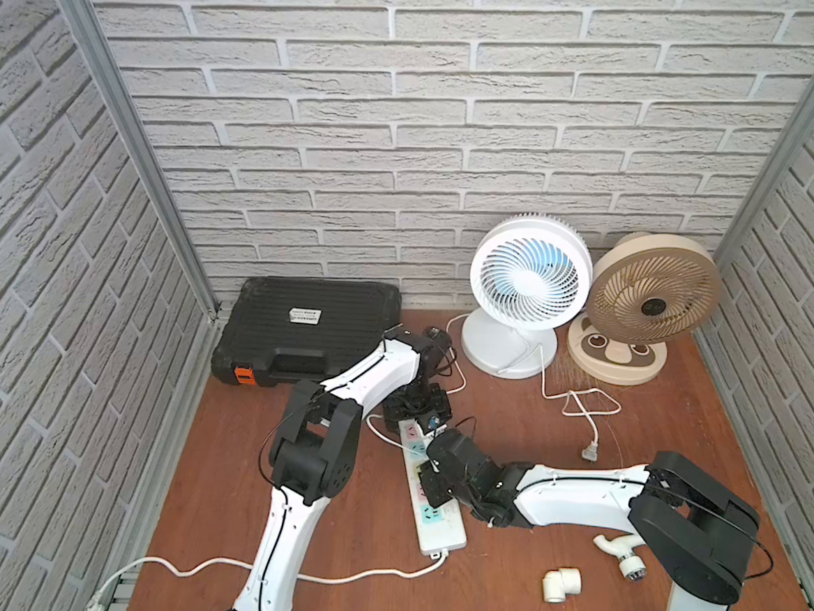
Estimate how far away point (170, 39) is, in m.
0.817
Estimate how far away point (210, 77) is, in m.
0.857
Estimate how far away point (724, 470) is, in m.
0.968
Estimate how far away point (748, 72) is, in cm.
85.0
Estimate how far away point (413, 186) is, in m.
1.019
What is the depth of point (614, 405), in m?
1.036
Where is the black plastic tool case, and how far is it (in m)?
(277, 332), 1.099 m
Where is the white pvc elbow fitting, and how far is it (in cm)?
(558, 584), 80.9 cm
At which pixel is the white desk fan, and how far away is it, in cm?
(531, 274), 90.4 cm
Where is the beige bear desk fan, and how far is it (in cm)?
(649, 291), 91.8 cm
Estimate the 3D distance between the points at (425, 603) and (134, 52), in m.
1.017
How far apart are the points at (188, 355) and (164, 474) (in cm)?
31.1
